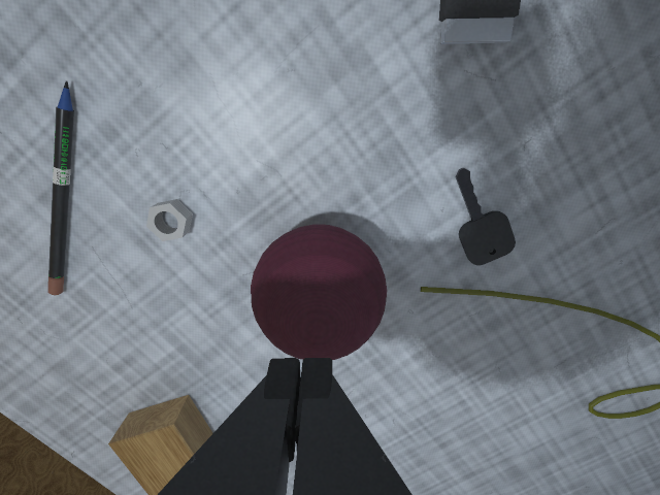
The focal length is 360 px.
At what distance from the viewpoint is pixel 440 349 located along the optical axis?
231mm

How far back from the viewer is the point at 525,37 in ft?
0.555

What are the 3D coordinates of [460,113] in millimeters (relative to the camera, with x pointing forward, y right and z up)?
(181, 66, 67)

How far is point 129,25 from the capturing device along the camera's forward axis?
16.6cm

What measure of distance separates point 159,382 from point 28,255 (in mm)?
109

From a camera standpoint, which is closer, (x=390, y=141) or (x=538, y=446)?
(x=390, y=141)

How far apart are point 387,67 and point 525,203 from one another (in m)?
0.105

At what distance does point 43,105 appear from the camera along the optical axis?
17.8 centimetres

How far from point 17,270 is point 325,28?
21.9 cm

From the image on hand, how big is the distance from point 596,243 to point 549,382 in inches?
3.90

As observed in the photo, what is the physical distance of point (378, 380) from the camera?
240 mm

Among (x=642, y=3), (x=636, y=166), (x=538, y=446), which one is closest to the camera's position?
(x=642, y=3)

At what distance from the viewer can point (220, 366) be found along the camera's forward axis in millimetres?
235

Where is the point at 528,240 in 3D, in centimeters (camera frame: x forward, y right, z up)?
(20.5, 11.4, 0.4)

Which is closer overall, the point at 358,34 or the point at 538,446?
the point at 358,34

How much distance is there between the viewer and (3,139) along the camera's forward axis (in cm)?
18.4

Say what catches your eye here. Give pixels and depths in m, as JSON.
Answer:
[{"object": "ball", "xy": [319, 292], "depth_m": 0.145}, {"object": "block", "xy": [160, 440], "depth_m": 0.223}, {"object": "pen", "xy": [60, 191], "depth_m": 0.187}, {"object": "key", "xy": [483, 227], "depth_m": 0.199}, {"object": "nut", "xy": [160, 224], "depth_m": 0.195}]

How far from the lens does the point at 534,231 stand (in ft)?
0.667
